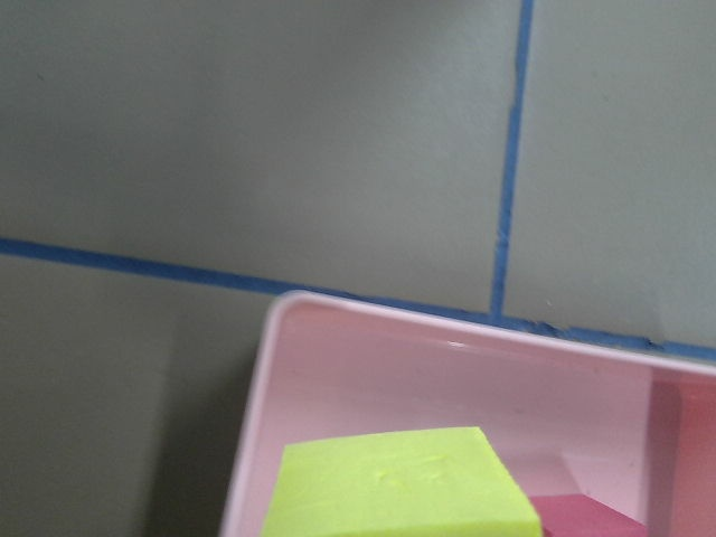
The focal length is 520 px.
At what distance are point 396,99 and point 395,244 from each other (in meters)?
0.105

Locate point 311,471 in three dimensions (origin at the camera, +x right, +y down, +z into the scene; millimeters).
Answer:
(-13, 54, 141)

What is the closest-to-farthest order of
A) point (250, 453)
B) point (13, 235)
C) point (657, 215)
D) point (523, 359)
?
point (250, 453) → point (13, 235) → point (523, 359) → point (657, 215)

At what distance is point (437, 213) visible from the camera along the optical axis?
1.214 feet

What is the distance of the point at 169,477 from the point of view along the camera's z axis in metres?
0.318

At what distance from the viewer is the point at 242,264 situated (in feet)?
1.115

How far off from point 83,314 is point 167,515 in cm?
13.2

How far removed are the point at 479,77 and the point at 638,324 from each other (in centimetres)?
22.1

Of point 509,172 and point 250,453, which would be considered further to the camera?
point 509,172

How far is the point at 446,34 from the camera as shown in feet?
1.263

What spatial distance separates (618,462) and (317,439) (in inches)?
8.68

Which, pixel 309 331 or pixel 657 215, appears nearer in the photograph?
pixel 309 331

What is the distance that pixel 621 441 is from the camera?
0.379 metres

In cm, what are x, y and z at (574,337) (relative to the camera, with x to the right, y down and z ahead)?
(15.8, 4.8, 38.1)

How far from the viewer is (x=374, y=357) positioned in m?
0.350

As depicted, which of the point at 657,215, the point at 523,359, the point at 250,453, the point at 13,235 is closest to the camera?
the point at 250,453

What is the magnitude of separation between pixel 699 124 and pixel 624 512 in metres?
0.310

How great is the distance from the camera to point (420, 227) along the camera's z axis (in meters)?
0.366

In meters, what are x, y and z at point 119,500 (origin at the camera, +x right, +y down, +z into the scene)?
(-0.144, 0.138, 0.312)

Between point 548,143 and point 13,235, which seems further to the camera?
point 548,143

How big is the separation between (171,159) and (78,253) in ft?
0.269

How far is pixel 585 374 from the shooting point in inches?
14.93

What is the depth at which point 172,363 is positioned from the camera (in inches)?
12.81
